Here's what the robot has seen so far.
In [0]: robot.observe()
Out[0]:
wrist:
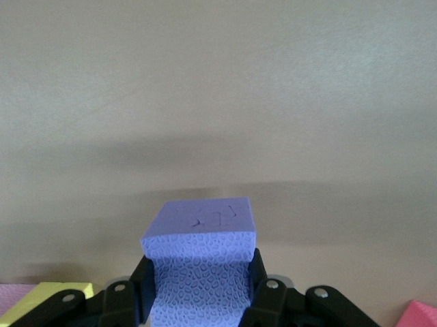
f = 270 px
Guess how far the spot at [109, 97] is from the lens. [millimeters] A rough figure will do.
About 254 millimetres.

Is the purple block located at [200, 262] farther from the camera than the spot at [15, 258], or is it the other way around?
The spot at [15, 258].

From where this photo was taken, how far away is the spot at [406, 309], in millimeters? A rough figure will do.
About 271 millimetres.

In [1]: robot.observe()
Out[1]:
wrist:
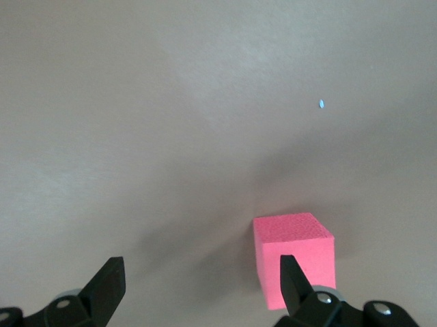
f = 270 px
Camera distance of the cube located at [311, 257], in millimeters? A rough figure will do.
About 217 millimetres.

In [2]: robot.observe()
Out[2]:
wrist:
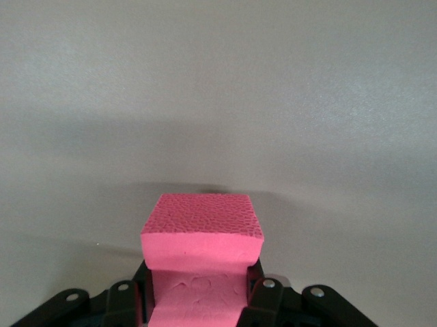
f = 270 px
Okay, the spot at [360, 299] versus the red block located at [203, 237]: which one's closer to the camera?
The red block located at [203, 237].

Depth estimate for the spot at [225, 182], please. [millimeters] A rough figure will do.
About 223 millimetres.

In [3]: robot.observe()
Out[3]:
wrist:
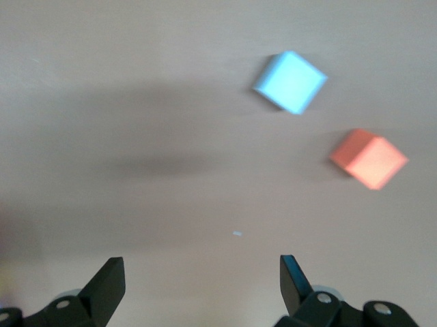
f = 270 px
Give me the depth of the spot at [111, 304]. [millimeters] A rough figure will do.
About 130 millimetres.

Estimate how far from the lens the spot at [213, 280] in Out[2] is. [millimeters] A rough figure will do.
About 126 millimetres.

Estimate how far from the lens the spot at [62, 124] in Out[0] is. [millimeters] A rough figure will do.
About 263 millimetres.

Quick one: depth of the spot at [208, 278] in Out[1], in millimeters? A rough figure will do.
About 286 millimetres.

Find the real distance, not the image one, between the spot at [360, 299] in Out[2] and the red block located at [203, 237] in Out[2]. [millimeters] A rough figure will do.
About 196 millimetres.

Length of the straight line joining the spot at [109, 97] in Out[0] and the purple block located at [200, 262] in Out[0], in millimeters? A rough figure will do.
About 191 millimetres.

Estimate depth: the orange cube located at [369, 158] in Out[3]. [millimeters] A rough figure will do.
About 378 millimetres.

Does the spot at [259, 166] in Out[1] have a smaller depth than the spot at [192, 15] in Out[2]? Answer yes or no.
No.

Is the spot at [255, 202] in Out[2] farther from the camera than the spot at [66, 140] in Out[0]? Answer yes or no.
No.

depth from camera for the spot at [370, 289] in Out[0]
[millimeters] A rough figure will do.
About 271 millimetres.

